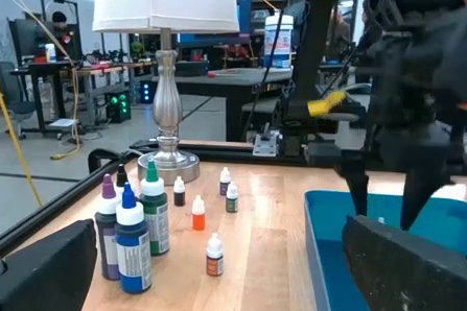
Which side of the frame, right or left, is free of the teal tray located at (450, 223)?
left
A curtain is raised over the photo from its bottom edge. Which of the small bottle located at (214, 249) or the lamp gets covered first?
the small bottle
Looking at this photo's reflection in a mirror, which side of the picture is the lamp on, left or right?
right
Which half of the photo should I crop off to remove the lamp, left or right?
left
